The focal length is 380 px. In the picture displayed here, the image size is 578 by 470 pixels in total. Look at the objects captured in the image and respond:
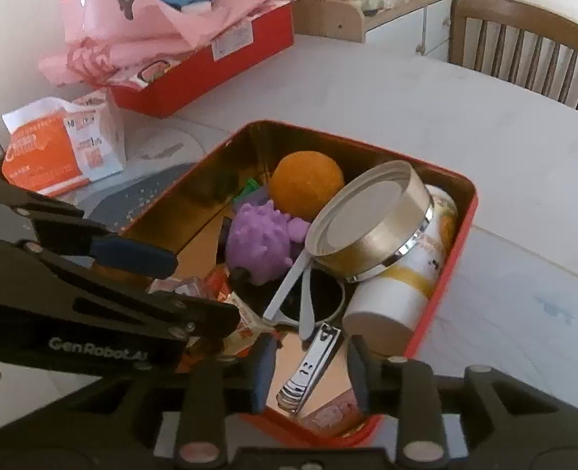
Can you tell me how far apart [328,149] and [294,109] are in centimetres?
17.5

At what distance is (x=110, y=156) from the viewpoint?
0.359 meters

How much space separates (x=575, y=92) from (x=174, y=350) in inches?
43.31

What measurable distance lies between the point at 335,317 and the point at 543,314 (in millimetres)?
146

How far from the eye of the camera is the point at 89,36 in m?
0.376

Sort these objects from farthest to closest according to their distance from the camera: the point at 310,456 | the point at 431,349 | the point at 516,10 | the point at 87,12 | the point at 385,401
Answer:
the point at 516,10 → the point at 87,12 → the point at 431,349 → the point at 385,401 → the point at 310,456

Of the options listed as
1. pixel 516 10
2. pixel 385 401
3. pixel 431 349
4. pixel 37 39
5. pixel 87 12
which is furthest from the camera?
pixel 516 10

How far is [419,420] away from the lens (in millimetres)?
63

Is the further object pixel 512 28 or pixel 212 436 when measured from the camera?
pixel 512 28

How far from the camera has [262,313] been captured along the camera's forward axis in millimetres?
225

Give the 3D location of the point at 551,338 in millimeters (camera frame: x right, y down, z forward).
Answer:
(173, 67, 200)

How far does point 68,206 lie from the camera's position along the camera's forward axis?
0.182 metres

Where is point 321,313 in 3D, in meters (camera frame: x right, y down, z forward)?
(0.019, 0.047, 0.222)

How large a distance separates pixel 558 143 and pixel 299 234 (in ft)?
1.077

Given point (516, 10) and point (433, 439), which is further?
point (516, 10)

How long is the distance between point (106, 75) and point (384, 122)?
1.019ft

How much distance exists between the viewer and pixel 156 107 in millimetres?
449

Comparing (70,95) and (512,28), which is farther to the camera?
(512,28)

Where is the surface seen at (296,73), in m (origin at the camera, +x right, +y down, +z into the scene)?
(0.009, -0.224, 0.496)

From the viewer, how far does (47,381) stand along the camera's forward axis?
0.729 feet

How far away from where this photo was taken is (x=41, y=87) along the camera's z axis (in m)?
0.496

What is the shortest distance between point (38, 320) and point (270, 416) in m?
0.101

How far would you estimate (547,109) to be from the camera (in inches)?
15.24
